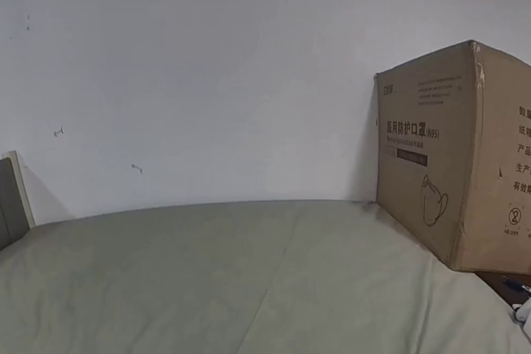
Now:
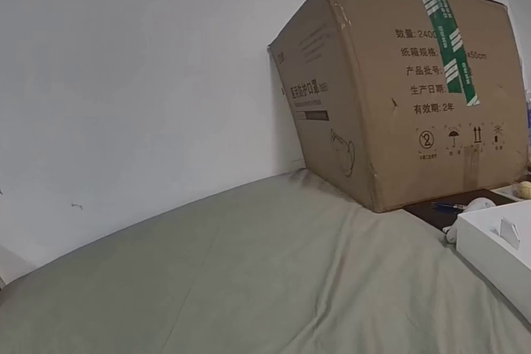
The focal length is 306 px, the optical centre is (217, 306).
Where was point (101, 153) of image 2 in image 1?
[180, 123]
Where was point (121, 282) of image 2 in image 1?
[180, 259]
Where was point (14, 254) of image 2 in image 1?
[54, 197]
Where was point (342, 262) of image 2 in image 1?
[426, 309]
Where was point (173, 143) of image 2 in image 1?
[256, 136]
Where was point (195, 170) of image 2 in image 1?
[269, 171]
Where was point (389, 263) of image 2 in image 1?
[469, 323]
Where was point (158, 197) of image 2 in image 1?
[224, 185]
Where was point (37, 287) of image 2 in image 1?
[76, 237]
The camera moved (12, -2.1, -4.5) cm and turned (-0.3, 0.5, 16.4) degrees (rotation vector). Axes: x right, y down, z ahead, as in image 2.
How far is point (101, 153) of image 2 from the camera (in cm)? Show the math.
Same point in image 1: (180, 123)
Lens distortion: too large to triangulate
Depth ≈ 105.5 cm
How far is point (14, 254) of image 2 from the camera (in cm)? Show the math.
Same point in image 1: (54, 197)
Lens distortion: too large to triangulate
Depth ≈ 126.2 cm
